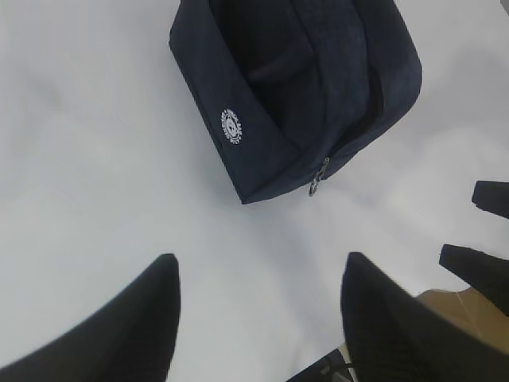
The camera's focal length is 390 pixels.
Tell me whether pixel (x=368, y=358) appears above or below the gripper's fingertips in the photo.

below

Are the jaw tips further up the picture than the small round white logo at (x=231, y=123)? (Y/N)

N

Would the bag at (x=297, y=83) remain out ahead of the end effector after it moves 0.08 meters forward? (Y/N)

Y

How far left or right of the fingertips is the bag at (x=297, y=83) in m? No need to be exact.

0.03 to the right

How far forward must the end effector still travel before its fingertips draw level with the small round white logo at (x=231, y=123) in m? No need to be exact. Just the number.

0.26

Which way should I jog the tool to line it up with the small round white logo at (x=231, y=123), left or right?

left

